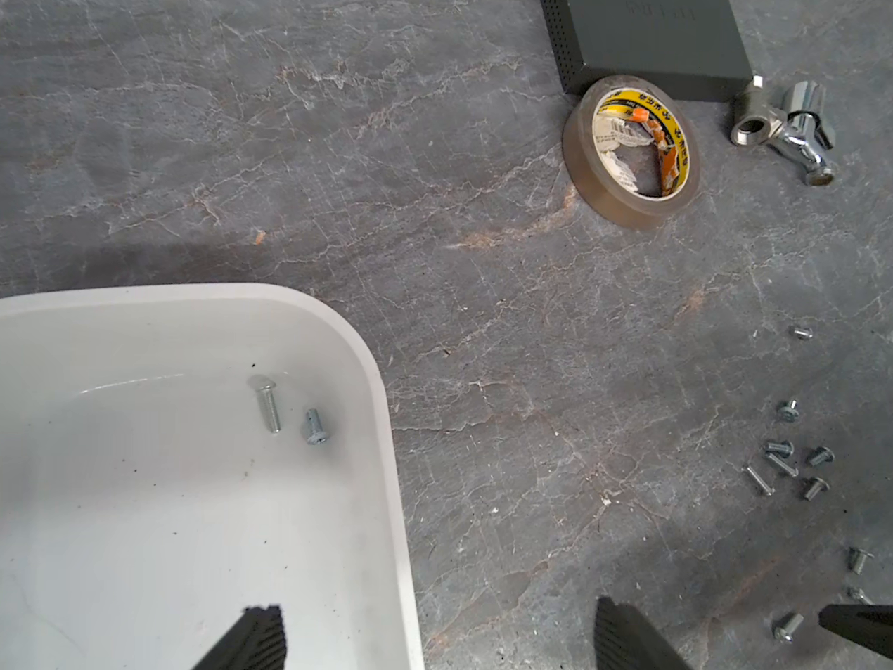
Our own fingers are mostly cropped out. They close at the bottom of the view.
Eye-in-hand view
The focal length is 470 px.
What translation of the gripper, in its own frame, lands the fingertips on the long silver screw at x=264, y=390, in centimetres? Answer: It's 8.2 cm to the left, 2.4 cm down and 14.0 cm forward.
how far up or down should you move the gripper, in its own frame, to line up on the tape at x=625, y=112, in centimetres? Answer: Around 9.1 cm up, I think.
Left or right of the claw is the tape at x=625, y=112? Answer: The answer is right.
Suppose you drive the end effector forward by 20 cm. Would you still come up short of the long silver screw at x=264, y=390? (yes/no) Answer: no
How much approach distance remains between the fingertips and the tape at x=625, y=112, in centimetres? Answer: 31.1 cm in the pointing direction.
